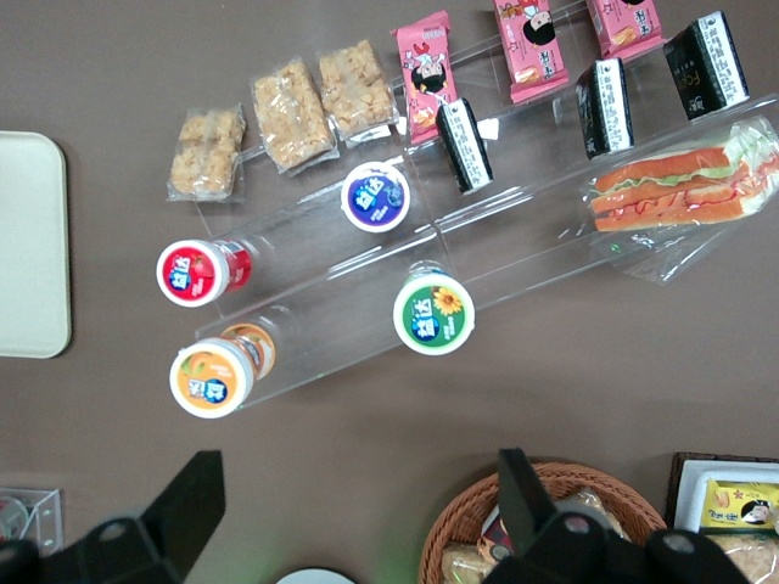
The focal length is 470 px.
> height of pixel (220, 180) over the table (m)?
Relative to the table, the height of pixel (220, 180) is 0.055m.
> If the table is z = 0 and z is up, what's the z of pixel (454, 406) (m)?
Pixel (454, 406) is 0.000m above the table.
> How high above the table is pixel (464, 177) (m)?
Relative to the table, the height of pixel (464, 177) is 0.139m.
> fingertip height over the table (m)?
The tool tip's height over the table is 0.399m.
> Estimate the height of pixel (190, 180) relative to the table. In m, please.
Relative to the table, the height of pixel (190, 180) is 0.055m.
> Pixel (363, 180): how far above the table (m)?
Relative to the table, the height of pixel (363, 180) is 0.170m.
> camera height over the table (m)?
The camera is 0.546m above the table.
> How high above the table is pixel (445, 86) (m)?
Measured up from the table, pixel (445, 86) is at 0.066m.
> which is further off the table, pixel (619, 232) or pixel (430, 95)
The one that's higher is pixel (619, 232).
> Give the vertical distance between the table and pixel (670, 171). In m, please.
Pixel (670, 171) is 0.220m above the table.
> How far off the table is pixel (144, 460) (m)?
Measured up from the table, pixel (144, 460) is at 0.000m.
